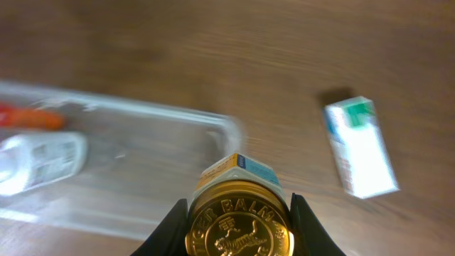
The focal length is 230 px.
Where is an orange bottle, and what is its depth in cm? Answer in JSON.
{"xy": [18, 117], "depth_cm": 25.9}
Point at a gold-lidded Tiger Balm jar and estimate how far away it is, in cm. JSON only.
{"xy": [239, 212], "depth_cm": 7.4}
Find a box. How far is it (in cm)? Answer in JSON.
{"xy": [362, 161], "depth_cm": 28.9}
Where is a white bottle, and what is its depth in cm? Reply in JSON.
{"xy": [41, 156], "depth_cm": 24.9}
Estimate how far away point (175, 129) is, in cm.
32.8
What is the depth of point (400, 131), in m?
0.323
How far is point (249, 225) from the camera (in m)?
0.074
